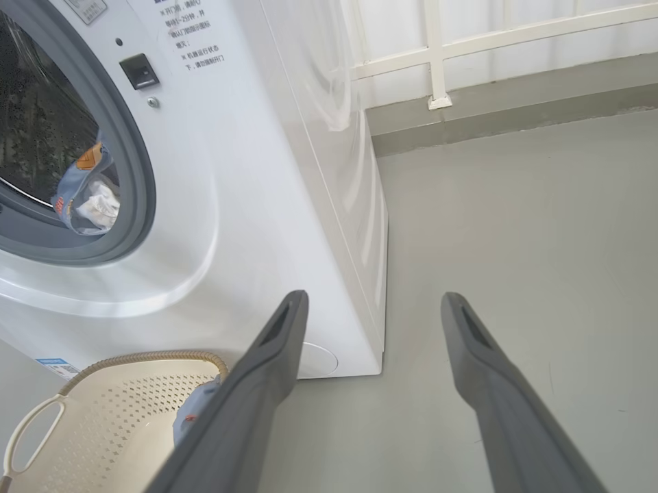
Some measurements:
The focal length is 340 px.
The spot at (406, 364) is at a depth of 19.5 in.
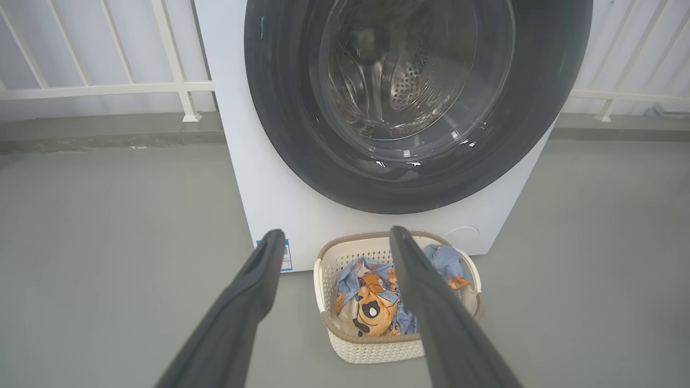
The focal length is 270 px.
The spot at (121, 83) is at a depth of 42.0 in.
